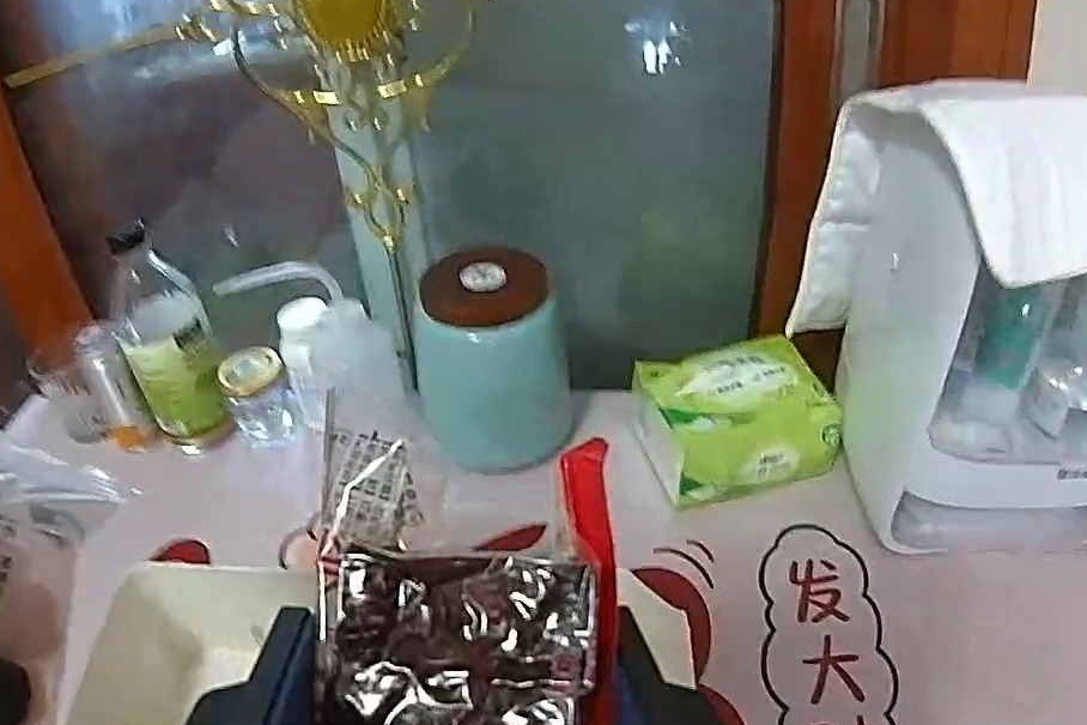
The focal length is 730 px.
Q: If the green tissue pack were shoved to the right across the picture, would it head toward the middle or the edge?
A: the edge
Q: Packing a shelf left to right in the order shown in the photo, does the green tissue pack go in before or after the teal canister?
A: after
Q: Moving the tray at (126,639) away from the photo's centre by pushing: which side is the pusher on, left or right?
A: right
